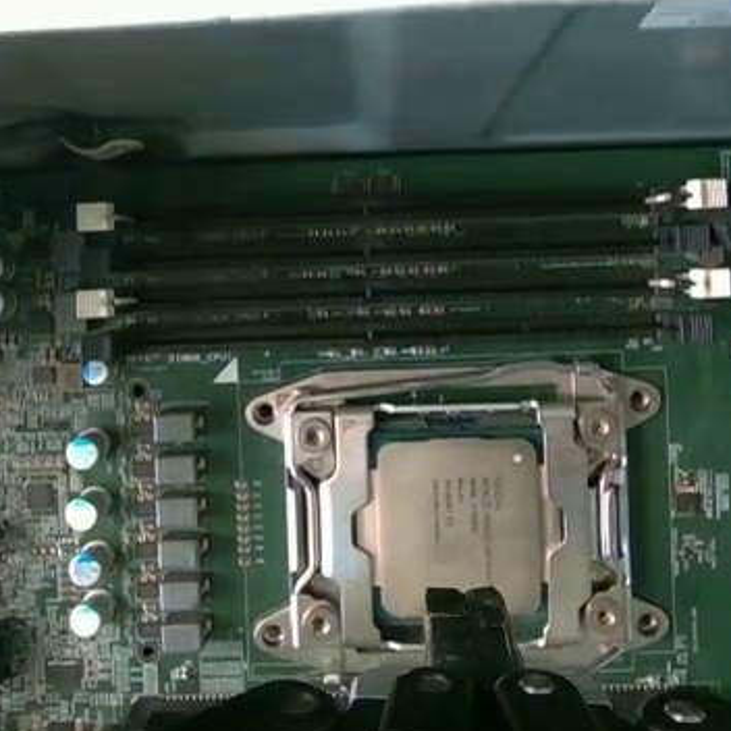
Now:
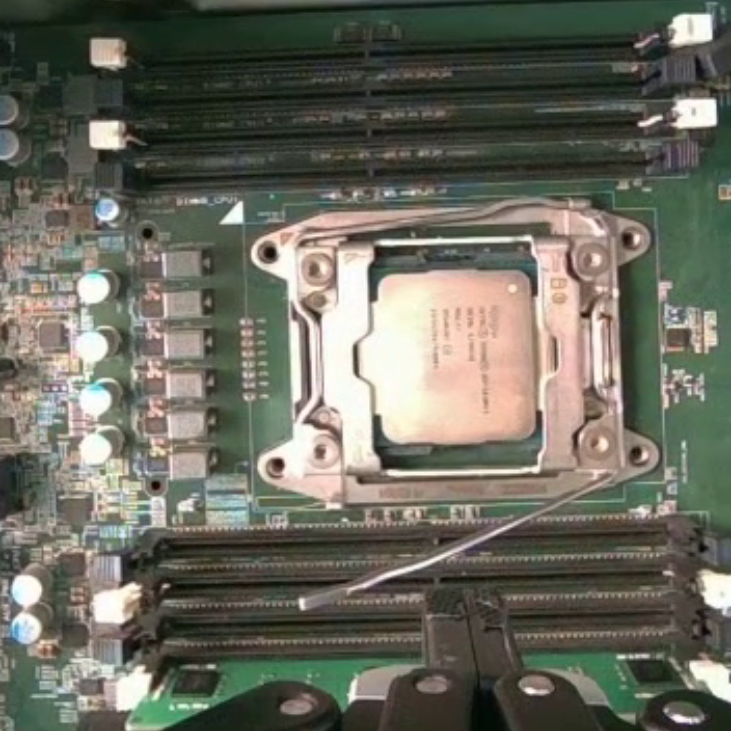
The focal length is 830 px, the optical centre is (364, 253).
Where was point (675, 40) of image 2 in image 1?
[689, 204]
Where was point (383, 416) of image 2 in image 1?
[382, 588]
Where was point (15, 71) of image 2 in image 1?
[0, 220]
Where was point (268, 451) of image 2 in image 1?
[265, 617]
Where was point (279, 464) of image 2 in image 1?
[275, 630]
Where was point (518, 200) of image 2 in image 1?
[523, 360]
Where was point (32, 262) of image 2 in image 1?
[18, 420]
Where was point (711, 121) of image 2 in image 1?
[725, 292]
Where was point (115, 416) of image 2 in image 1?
[105, 581]
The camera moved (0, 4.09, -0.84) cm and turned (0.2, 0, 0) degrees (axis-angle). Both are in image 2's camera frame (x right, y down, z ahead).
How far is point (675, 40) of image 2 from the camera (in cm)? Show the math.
Same point in image 1: (689, 204)
Lens distortion: small
Corrected for the turn = (689, 204) rotated by (-0.2, 0, 0) degrees = (689, 207)
Disparity in y = 207 - 40 = 167 px
Pixels from centre = 207 - 253 = -46 px
Depth = (focal length * move down - pixels from centre * move ahead) / disparity = (830 * 4.09 - (-46) * (-0.84)) / 167 = (3394.7 - 38.64) / 167 = 3356.06 / 167 = 20.1 cm
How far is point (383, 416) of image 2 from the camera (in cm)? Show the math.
Same point in image 1: (382, 588)
Lens distortion: small
Corrected for the turn = (382, 588) rotated by (-0.2, 0, 0) degrees = (382, 591)
Disparity in y = 591 - 416 = 175 px
Pixels from centre = 591 - 253 = 338 px
Depth = (focal length * move down - pixels from centre * move ahead) / disparity = (830 * 4.09 - 338 * (-0.84)) / 175 = (3394.7 - (-283.92)) / 175 = 3678.62 / 175 = 21.0 cm
